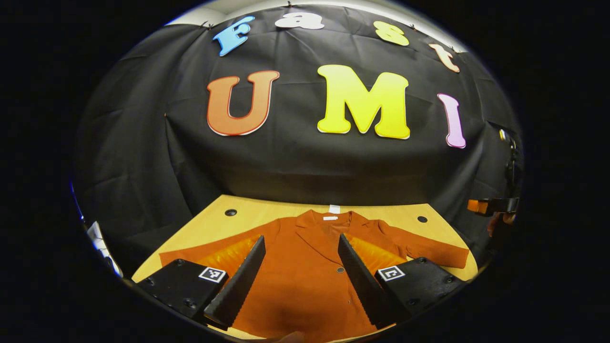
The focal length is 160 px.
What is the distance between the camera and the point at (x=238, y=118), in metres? 0.498
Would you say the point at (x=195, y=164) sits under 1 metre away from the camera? yes
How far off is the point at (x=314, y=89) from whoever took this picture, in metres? 0.460
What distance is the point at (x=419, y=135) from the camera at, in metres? 0.451
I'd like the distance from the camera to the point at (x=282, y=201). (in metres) 0.648
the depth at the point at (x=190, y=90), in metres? 0.456
